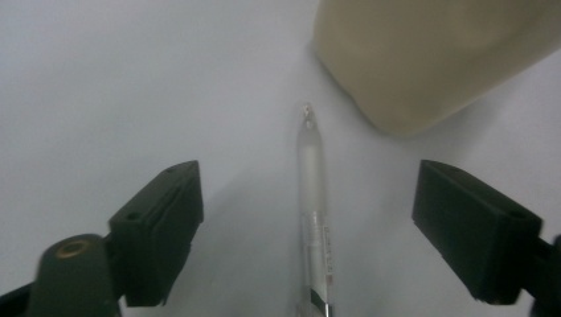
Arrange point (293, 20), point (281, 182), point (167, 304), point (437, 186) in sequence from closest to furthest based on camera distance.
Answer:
point (437, 186) → point (167, 304) → point (281, 182) → point (293, 20)

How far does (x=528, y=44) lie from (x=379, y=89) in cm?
5.2

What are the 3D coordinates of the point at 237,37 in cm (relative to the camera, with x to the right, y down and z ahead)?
(-2.3, -6.5, 15.4)

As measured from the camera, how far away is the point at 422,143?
0.502ft

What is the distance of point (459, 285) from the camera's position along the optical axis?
134mm

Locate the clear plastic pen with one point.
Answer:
(314, 178)

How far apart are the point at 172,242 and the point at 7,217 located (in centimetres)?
9.0

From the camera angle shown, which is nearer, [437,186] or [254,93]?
[437,186]

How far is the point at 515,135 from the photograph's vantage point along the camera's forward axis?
164 mm

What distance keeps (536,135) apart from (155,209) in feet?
0.68

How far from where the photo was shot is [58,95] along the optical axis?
5.13 inches

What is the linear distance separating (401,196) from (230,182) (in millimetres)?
84

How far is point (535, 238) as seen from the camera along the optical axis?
0.202 ft

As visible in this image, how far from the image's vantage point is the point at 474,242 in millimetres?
70

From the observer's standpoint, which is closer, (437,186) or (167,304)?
(437,186)

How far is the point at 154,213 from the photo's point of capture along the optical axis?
0.07 meters

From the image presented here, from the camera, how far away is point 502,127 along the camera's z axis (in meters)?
0.16

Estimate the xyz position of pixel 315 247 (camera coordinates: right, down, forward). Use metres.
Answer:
(0.016, 0.040, 0.129)
